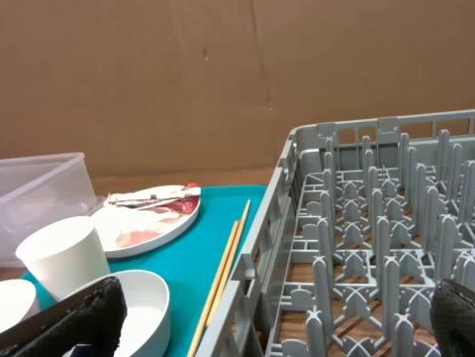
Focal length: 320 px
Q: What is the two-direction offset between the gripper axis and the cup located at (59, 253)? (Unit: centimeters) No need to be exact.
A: left 22 centimeters / down 13 centimeters
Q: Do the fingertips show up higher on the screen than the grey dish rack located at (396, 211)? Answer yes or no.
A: no
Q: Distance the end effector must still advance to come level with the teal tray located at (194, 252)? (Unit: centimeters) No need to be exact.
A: ~28 centimeters
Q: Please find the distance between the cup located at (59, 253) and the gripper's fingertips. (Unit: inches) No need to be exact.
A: ~12 inches
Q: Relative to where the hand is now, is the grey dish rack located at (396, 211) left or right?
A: right
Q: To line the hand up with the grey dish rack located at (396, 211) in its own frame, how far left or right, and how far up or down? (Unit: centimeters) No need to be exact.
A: right 15 centimeters / down 14 centimeters
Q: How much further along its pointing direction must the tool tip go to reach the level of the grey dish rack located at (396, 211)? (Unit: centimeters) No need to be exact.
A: ~28 centimeters
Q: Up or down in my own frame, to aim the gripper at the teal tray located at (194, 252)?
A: down
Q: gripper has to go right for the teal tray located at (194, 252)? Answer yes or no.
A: no
